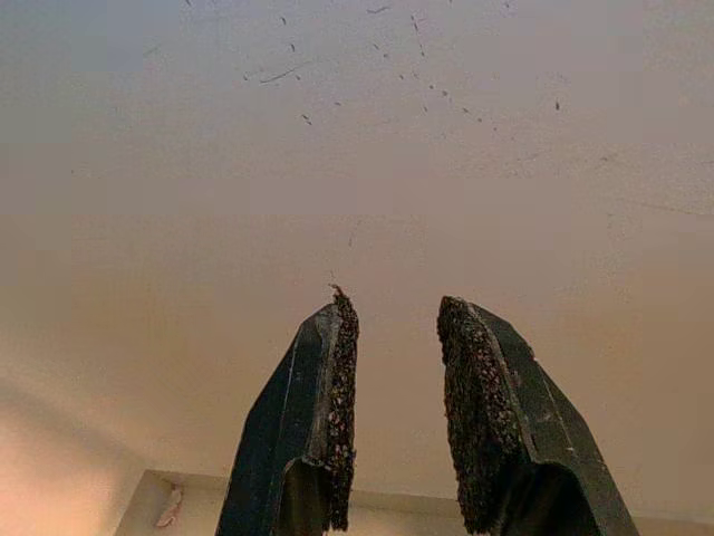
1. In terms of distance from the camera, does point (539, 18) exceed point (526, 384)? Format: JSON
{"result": true}
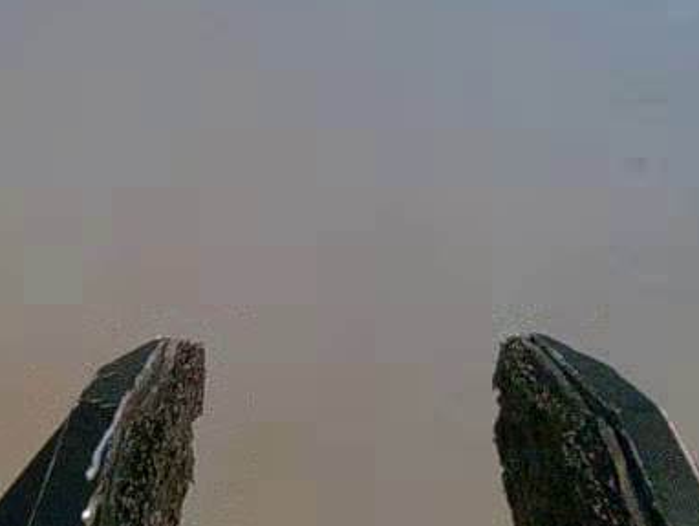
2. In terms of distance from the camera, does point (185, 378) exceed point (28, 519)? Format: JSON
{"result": true}
